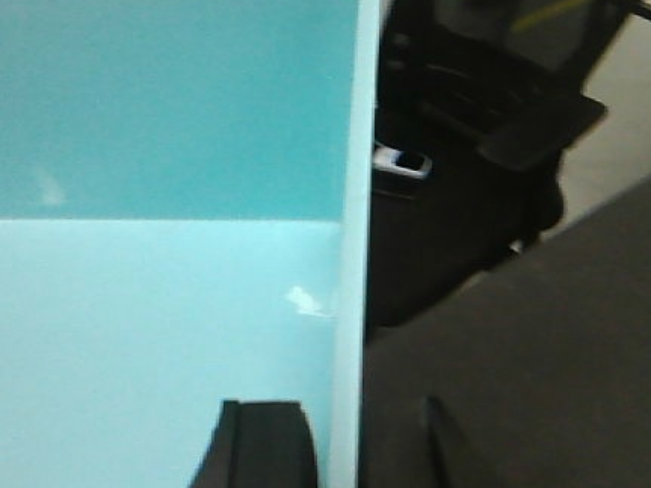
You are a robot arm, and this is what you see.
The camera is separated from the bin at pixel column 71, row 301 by 23.9 cm.
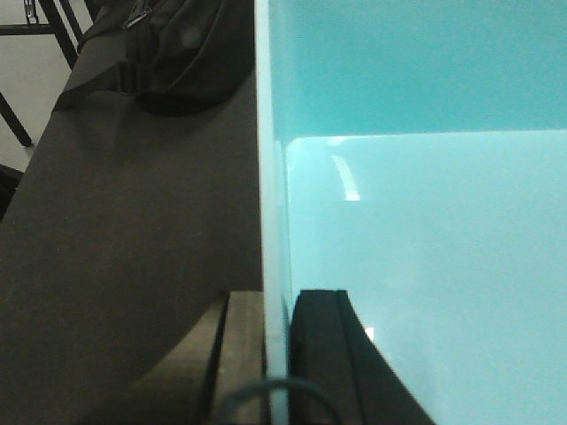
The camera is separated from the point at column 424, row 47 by 20.8 cm.
